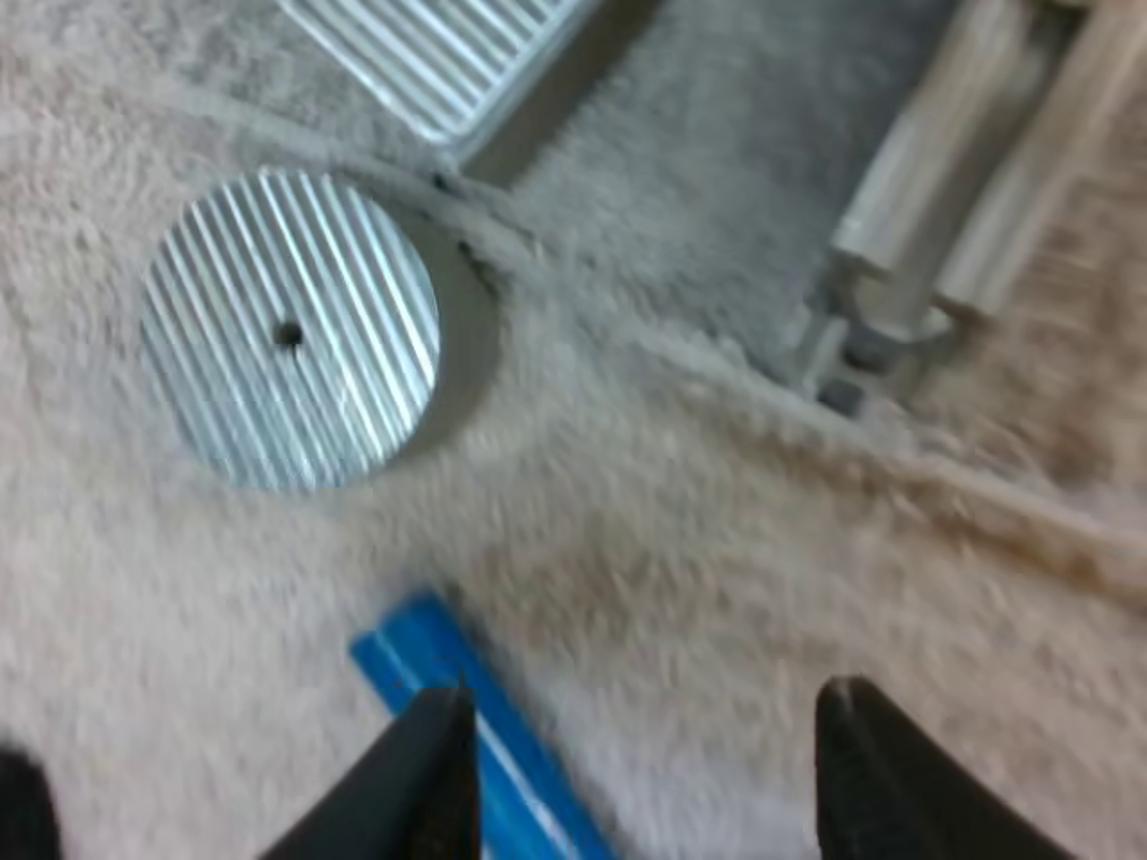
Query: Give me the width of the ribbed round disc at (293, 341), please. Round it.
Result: 5 cm
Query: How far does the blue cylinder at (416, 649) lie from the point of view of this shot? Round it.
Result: 19 cm
